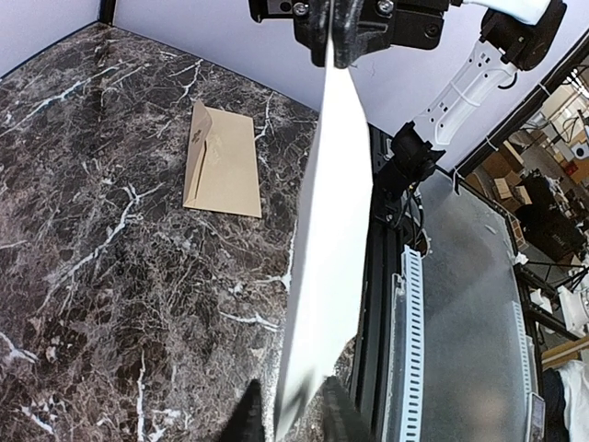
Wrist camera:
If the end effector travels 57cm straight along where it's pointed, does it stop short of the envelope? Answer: No.
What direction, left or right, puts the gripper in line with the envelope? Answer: left
